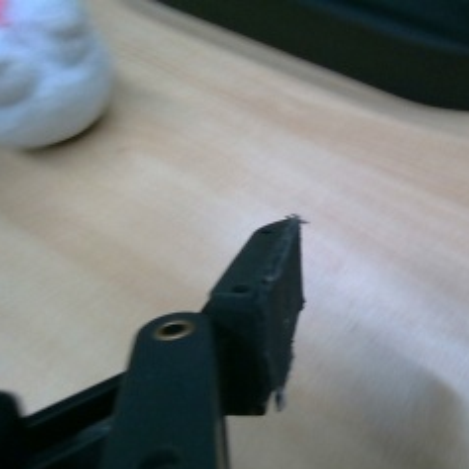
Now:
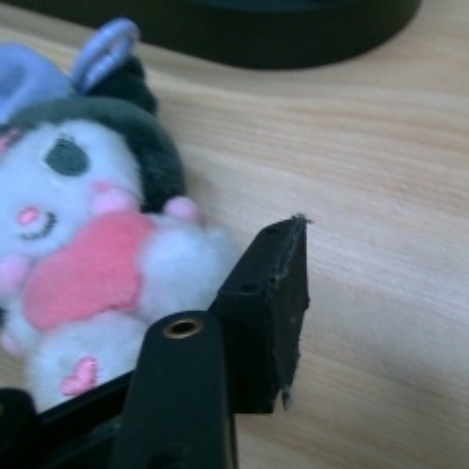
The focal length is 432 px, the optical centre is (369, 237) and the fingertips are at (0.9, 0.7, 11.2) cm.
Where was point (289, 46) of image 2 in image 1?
out of view
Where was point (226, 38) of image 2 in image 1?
[409, 71]
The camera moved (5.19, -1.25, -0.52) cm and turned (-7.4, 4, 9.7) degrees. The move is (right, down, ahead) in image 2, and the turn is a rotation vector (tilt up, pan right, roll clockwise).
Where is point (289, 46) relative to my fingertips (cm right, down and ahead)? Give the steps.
In image 1: out of view, so can't triangulate
Estimated depth ≈ 18.6 cm
Right of the camera = (x - centre x) · depth / focal length = (289 - 369) · 18.6 / 432 = -3.4 cm
Down from the camera = (y - centre y) · depth / focal length = (46 - 237) · 18.6 / 432 = -8.2 cm
Offset = (right, down, depth) - fingertips = (-3.4, -8.2, 18.6) - (0.9, 0.7, 11.2) = (-4.3, -8.9, 7.4) cm
Between the fingers? no
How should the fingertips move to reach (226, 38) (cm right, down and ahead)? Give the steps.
In image 1: (409, 71)
Lens distortion: small
Without the rotation = (409, 71) rotated by (7.4, -4, -9.7) degrees = (345, 2)
Shift in x = 345 - 226 = 119 px
Pixels from centre = 345 - 369 = -24 px
Depth = (focal length · move right - pixels from centre · move ahead) / shift = (432 · 5.19 - (-24) · (-0.52)) / 119 = (2242.08 - 12.48) / 119 = 2229.6 / 119 = 18.7 cm
Right of the camera = (x - centre x) · depth / focal length = (226 - 369) · 18.7 / 432 = -6.2 cm
Down from the camera = (y - centre y) · depth / focal length = (38 - 237) · 18.7 / 432 = -8.6 cm
Offset = (right, down, depth) - fingertips = (-6.2, -8.6, 18.7) - (0.9, 0.7, 11.2) = (-7.1, -9.3, 7.5) cm
Between the fingers? no
